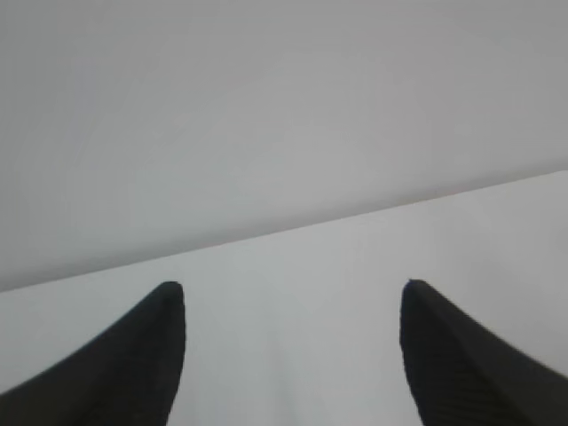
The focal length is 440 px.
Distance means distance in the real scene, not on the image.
Distance (the spot at pixel [498, 35], the spot at pixel [379, 411]): 34.0cm.
Distance (the spot at pixel [315, 315], the spot at pixel [436, 381]): 30.6cm.
real distance the spot at pixel [92, 104] to the spot at pixel [178, 64]: 7.8cm.
distance from camera to the spot at pixel [92, 104]: 35.9cm.
the spot at pixel [498, 35] distance from lens: 40.4cm.
farther from viewpoint the spot at pixel [444, 165] vs the spot at pixel [178, 64]: The spot at pixel [444, 165].
measured depth of the spot at pixel [315, 315]: 39.0cm.
